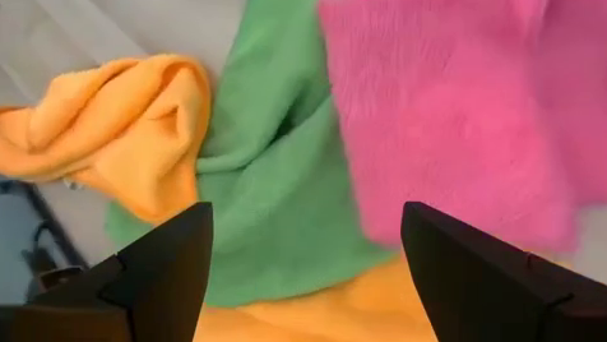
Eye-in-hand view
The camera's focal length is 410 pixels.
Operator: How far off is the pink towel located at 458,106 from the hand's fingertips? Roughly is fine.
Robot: about 15 cm
